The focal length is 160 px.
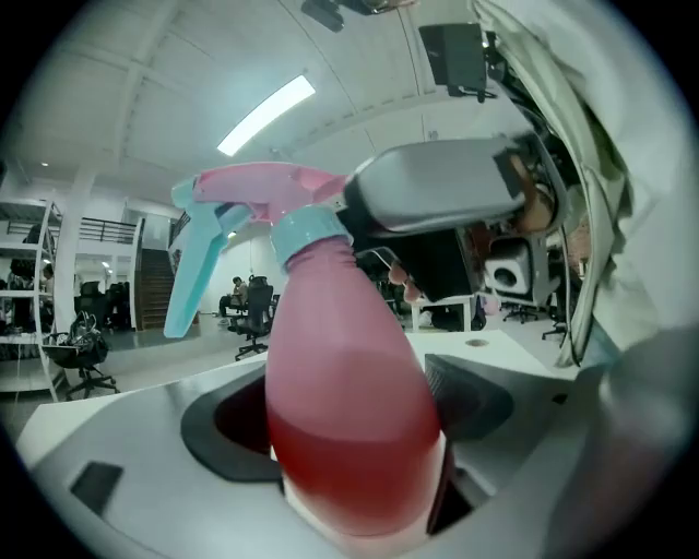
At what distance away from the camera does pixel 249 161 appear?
193.7 centimetres

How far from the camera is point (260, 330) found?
2.01 metres

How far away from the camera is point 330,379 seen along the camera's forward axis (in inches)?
2.62

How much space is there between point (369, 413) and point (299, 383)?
34 mm

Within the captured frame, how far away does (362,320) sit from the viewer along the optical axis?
3.09 inches

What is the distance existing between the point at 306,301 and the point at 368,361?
0.139 feet

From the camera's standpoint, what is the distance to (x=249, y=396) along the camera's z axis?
63mm

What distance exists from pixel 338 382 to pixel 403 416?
0.04m

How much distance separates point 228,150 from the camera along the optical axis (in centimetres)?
126.5

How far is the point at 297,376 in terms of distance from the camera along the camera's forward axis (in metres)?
0.07

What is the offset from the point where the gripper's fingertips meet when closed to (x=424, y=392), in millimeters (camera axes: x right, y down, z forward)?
(30, 6, -38)

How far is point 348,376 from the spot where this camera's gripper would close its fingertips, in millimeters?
45

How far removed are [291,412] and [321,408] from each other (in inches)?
0.65

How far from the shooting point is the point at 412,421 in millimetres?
61

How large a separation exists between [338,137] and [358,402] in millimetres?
2637

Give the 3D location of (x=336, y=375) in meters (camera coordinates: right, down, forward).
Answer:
(-0.007, 0.043, 0.067)

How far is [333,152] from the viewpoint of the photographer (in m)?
2.10

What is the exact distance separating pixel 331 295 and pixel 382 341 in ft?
0.11

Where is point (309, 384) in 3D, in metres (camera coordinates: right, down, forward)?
(-0.019, 0.049, 0.067)

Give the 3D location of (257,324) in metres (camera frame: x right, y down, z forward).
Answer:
(-1.276, 0.628, 2.006)
